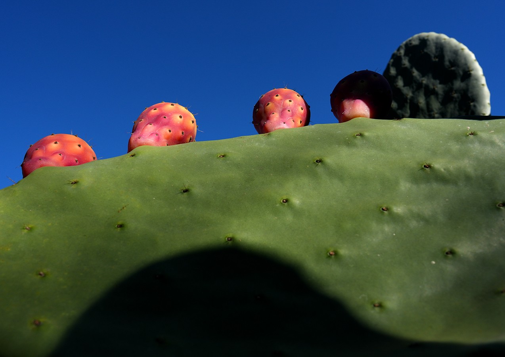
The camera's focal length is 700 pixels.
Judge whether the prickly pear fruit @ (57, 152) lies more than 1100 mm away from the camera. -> no
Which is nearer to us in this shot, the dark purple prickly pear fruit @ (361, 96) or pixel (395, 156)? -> pixel (395, 156)
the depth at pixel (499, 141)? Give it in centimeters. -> about 48.0 cm
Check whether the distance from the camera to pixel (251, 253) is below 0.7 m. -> yes
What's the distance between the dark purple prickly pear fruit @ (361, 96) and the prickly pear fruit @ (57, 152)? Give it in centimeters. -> about 24.3 cm
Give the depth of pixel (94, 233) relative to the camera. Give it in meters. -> about 0.433 m
